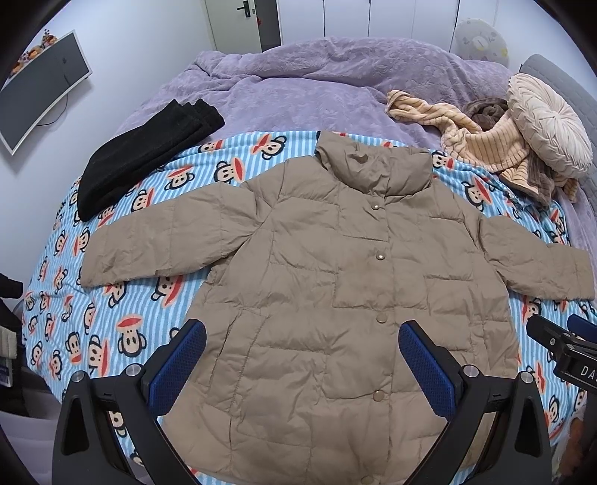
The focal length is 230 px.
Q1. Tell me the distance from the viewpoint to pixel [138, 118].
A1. 60.5 centimeters

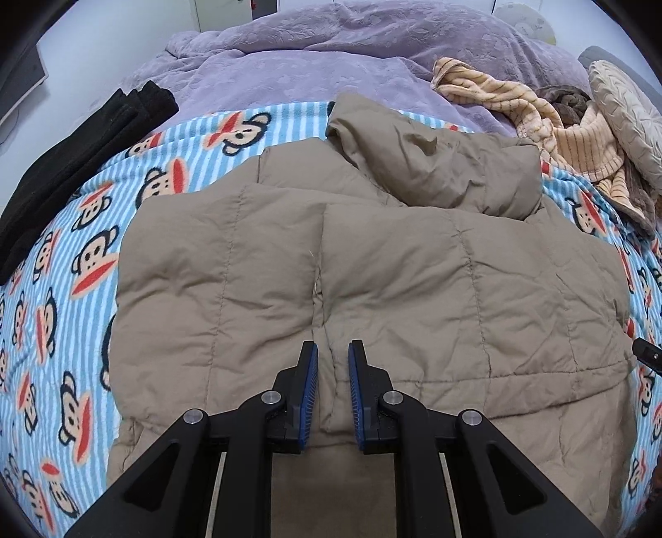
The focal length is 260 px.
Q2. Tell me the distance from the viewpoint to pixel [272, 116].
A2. 25.5 centimeters

